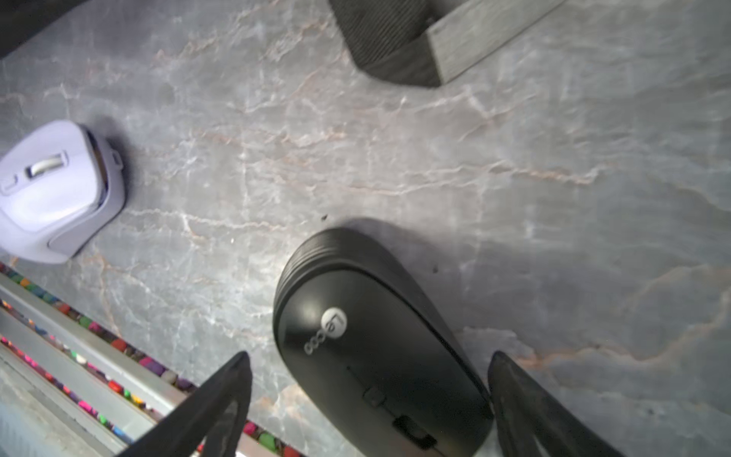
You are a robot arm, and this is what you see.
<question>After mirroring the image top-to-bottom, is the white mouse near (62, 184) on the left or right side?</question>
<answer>Left.</answer>
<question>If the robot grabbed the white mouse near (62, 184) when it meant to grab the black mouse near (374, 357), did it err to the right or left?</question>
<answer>Left.</answer>
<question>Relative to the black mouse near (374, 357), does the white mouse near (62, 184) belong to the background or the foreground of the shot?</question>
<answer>The background.</answer>
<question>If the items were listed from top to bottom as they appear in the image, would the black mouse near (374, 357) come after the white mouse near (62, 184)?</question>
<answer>Yes.</answer>
